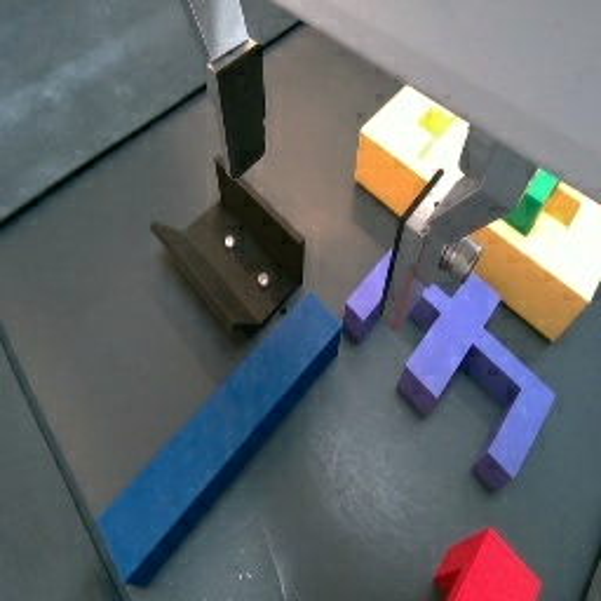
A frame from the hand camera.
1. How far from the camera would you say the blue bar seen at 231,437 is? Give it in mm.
The depth is 257 mm.
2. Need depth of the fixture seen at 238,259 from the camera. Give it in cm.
36 cm from the camera.
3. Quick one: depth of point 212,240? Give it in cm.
Close to 37 cm.
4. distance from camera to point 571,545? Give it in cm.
26 cm or so.
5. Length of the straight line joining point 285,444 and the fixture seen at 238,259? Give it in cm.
Somewhere around 14 cm.
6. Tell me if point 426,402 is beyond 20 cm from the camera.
yes
